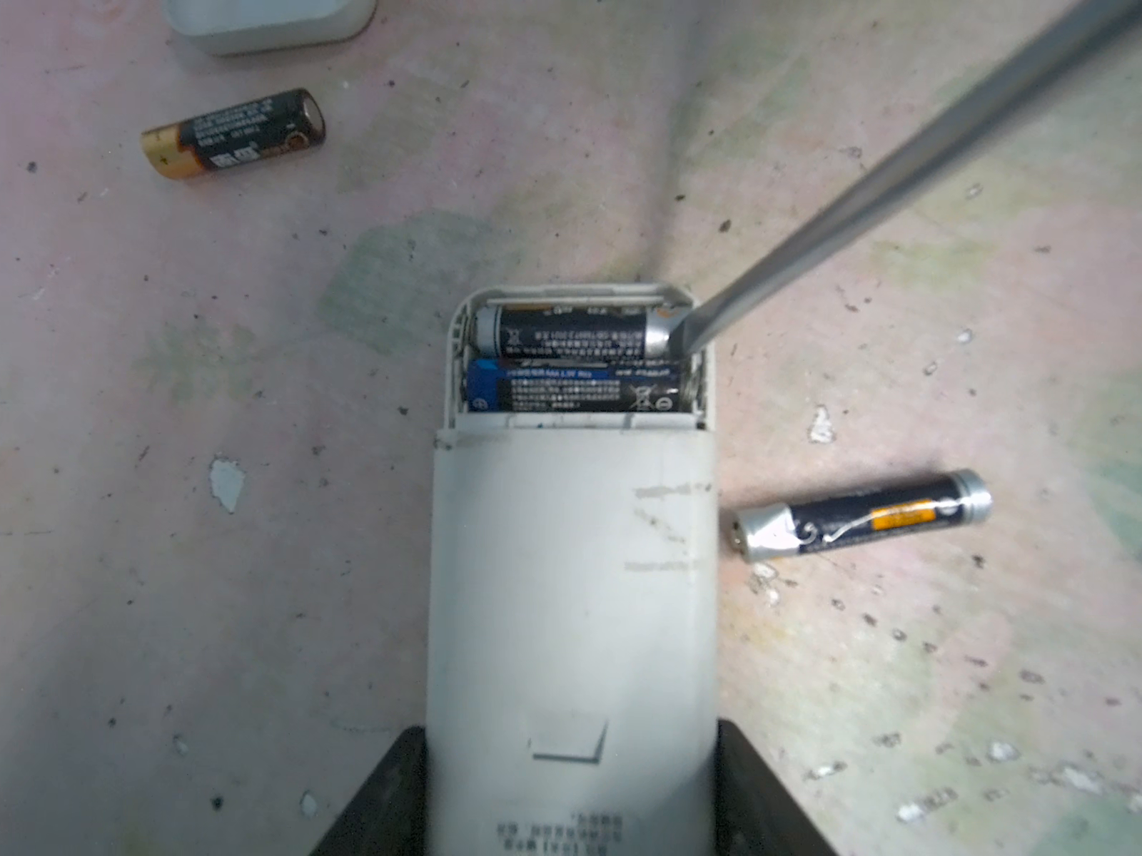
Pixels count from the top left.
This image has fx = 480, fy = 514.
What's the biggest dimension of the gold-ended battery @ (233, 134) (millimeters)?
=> 45 millimeters, roughly.
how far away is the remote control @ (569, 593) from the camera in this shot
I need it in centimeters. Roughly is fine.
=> The depth is 8 centimeters.
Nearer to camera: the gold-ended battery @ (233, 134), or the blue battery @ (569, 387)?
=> The blue battery is nearer.
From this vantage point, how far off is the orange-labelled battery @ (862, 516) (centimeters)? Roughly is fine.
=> Close to 9 centimeters.
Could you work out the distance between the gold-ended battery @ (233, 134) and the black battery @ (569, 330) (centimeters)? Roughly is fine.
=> Roughly 10 centimeters in a straight line.
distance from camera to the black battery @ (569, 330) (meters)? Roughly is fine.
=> Estimated at 0.09 meters.
